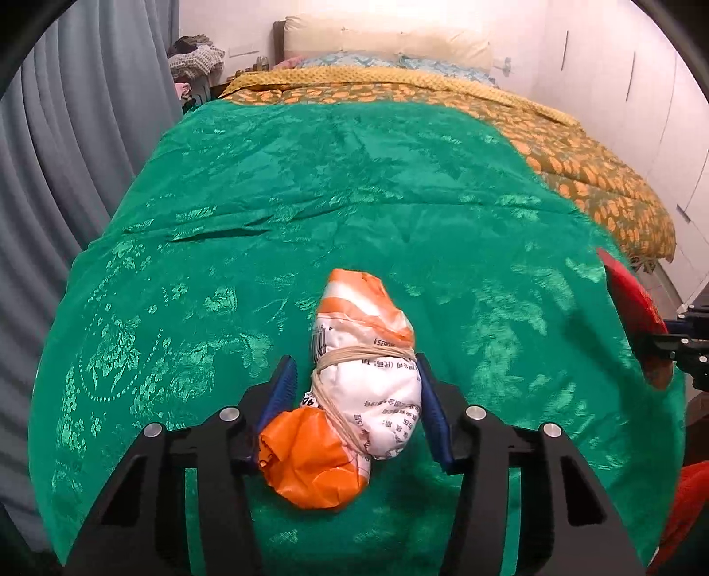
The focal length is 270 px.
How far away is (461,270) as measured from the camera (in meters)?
0.195

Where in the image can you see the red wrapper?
[633,305]

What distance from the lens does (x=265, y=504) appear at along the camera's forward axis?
0.315 feet

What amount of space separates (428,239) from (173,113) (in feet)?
5.928

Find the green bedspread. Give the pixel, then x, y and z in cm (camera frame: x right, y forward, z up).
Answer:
(354,199), at (0.1, 24.4, 9.1)

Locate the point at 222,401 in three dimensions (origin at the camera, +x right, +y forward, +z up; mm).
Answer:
(-72, 128, -57)

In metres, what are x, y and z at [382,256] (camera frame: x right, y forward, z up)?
(0.021, 0.200, 0.030)

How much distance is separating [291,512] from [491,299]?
0.181m

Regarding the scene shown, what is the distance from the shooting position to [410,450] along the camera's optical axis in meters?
0.116

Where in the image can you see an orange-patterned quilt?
(597, 177)

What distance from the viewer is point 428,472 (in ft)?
0.355

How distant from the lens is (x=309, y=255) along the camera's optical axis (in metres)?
0.199

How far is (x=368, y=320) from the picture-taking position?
0.356ft

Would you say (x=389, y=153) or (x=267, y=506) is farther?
(x=389, y=153)

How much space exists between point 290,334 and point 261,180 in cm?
20.2

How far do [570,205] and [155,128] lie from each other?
70.80 inches

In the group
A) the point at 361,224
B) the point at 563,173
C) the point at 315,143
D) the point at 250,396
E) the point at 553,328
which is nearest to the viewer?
the point at 250,396

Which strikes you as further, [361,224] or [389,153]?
[389,153]

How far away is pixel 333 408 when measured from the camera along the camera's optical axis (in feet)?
0.291

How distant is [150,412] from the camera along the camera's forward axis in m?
0.117
